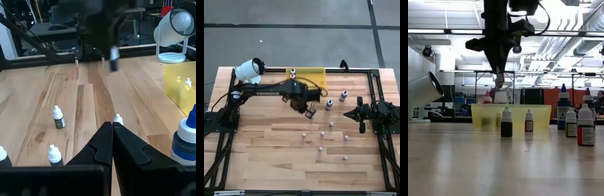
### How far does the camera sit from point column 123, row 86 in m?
About 0.502m.

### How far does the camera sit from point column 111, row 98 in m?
About 0.449m.

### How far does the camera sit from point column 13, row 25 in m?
About 0.680m.

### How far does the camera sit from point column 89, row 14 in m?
About 0.232m.

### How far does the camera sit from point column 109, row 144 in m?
About 0.074m.

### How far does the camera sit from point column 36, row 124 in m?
About 0.376m.

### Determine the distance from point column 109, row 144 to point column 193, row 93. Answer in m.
About 0.301m.

